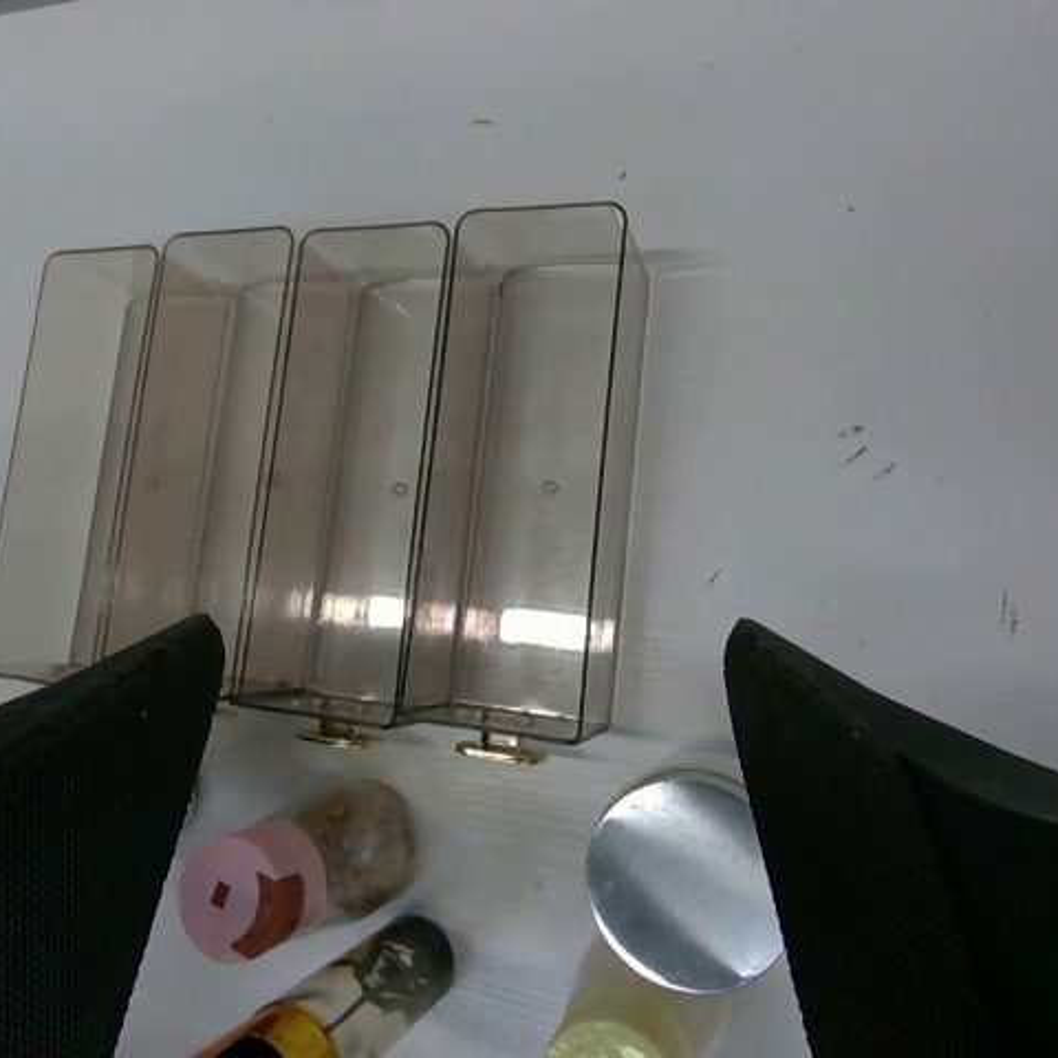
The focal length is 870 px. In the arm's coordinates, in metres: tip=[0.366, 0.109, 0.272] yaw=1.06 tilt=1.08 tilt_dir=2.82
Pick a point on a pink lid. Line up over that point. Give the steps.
Pink lid: at (256, 882)
Going straight down, the gripper lands at: (683, 663)
Offset right in the image ≈ -0.145 m
Offset up in the image ≈ -0.083 m
Image right, in the arm's axes = (cos(yaw), sin(yaw)) = (cos(1.06), sin(1.06)) = (0.489, 0.872)
Image up, in the arm's axes = (-sin(yaw), cos(yaw)) = (-0.872, 0.489)
Move = offset right × image right + offset up × image up = -0.145 × (0.489, 0.872) + (-0.083) × (-0.872, 0.489) = (0.001, -0.167) m
Target = tip + move = (0.366, 0.109) + (0.001, -0.167) = (0.367, -0.058) m
Length of the move = √(0.001² + (-0.167)²) = 0.167 m
Lined up before moving (within 0.02 m)? 0.167 ≥ 0.02, so no
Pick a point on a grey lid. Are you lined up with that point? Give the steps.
Grey lid: at (677, 882)
Going straight down, the gripper lands at: (683, 663)
Offset right in the image ≈ 0.017 m
Offset up in the image ≈ -0.061 m
Image right, in the arm's axes = (cos(yaw), sin(yaw)) = (cos(1.06), sin(1.06)) = (0.489, 0.872)
Image up, in the arm's axes = (-sin(yaw), cos(yaw)) = (-0.872, 0.489)
Move = offset right × image right + offset up × image up = 0.017 × (0.489, 0.872) + (-0.061) × (-0.872, 0.489) = (0.062, -0.015) m
Target = tip + move = (0.366, 0.109) + (0.062, -0.015) = (0.428, 0.094) m
Length of the move = √(0.062² + (-0.015)²) = 0.064 m
Lined up (within 0.02 m)? 0.064 ≥ 0.02, so no
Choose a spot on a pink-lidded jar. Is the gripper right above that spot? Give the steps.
Pink-lidded jar: at (331, 858)
Going straight down, the gripper lands at: (683, 663)
Offset right in the image ≈ -0.138 m
Offset up in the image ≈ -0.081 m
Image right, in the arm's axes = (cos(yaw), sin(yaw)) = (cos(1.06), sin(1.06)) = (0.489, 0.872)
Image up, in the arm's axes = (-sin(yaw), cos(yaw)) = (-0.872, 0.489)
Move = offset right × image right + offset up × image up = -0.138 × (0.489, 0.872) + (-0.081) × (-0.872, 0.489) = (0.003, -0.160) m
Target = tip + move = (0.366, 0.109) + (0.003, -0.160) = (0.369, -0.051) m
Length of the move = √(0.003² + (-0.160)²) = 0.160 m
Lined up (within 0.02 m)? 0.160 ≥ 0.02, so no
